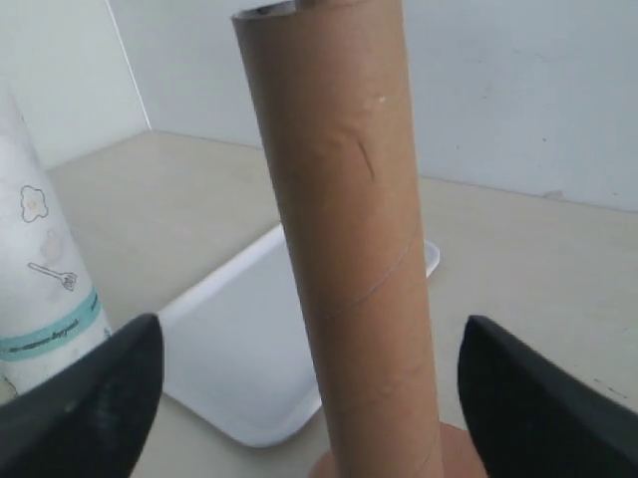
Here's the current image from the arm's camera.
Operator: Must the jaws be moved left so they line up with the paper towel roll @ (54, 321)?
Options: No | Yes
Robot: Yes
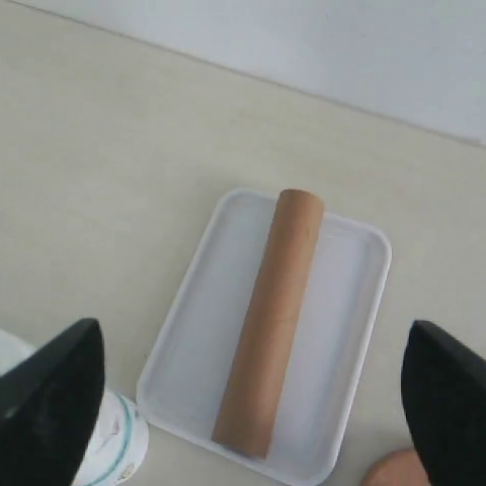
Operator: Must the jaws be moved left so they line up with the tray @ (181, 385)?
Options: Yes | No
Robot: Yes
